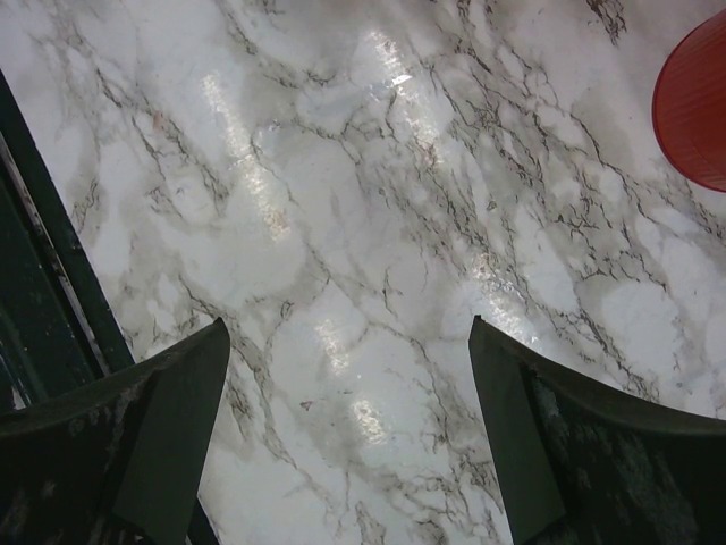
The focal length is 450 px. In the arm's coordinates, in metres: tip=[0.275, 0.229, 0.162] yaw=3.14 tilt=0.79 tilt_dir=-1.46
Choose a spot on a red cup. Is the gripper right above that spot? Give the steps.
Red cup: pixel (689, 97)
Spot straight below the gripper: (381, 285)
Error right in the picture ≈ 0.167 m
Error up in the picture ≈ 0.104 m
Picture right, in the arm's axes = (cos(yaw), sin(yaw)) = (cos(3.14), sin(3.14)) = (-1.000, 0.002)
Picture up, in the arm's axes = (-sin(yaw), cos(yaw)) = (-0.002, -1.000)
Move = error right * picture right + error up * picture up = 0.167 * (-1.000, 0.002) + 0.104 * (-0.002, -1.000) = (-0.167, -0.104) m
Goal = tip + move = (0.275, 0.229) + (-0.167, -0.104) = (0.108, 0.125) m
Distance to move = sqrt((-0.167)^2 + (-0.104)^2) = 0.197 m
Lined up (within 0.02 m)? 0.197 >= 0.02, so no
